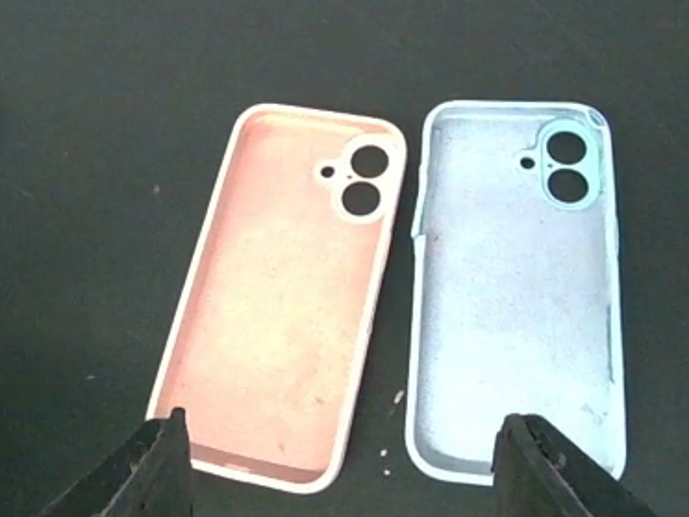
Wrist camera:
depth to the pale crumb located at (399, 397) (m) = 0.278
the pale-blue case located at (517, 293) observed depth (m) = 0.282
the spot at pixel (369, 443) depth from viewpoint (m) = 0.274
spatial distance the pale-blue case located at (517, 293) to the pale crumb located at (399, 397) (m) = 0.060
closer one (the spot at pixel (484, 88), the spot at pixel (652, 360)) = spot at pixel (652, 360)
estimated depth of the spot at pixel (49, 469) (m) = 0.281
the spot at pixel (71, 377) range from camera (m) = 0.292
